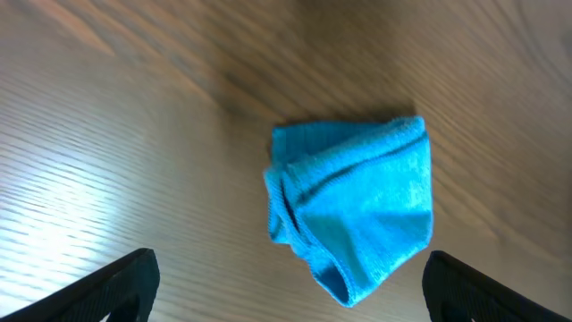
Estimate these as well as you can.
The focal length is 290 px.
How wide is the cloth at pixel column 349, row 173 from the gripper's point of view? Approximately 146 mm.
